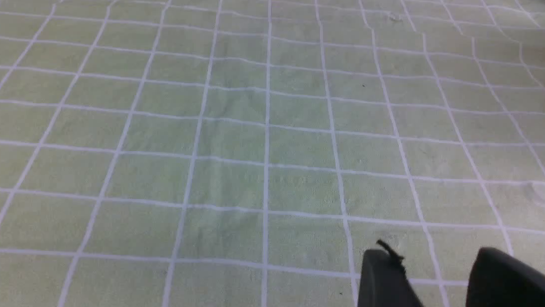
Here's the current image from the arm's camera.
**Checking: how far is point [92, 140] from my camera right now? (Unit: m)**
0.280 metres

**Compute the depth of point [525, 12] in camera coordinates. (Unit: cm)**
51.2 centimetres

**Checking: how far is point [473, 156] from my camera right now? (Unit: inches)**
12.4 inches

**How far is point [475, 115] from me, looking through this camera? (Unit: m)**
0.352 metres

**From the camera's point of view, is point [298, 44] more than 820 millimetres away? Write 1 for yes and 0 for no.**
0

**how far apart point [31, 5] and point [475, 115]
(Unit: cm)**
37.7 centimetres

